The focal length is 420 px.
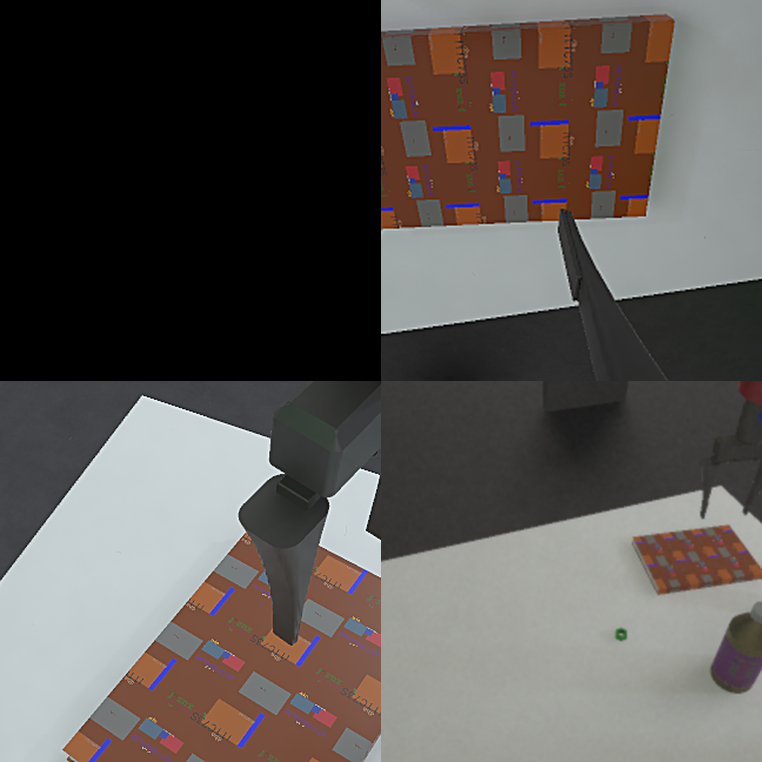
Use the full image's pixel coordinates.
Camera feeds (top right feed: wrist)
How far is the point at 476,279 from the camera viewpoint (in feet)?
1.245

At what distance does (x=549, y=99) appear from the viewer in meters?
0.269

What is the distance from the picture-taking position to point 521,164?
29.5cm

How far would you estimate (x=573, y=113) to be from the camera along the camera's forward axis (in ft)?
0.910

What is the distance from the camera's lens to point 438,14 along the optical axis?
0.791 feet

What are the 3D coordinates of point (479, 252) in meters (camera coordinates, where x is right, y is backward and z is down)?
(-0.081, -0.360, 0.054)

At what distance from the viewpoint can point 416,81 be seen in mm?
248

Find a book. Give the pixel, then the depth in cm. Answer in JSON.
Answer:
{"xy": [500, 117], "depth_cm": 27.1}

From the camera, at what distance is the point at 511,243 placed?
14.13 inches

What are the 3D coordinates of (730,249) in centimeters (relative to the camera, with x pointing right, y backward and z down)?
(13.5, -39.5, 5.0)

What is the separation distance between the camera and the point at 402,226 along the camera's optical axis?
0.313 metres
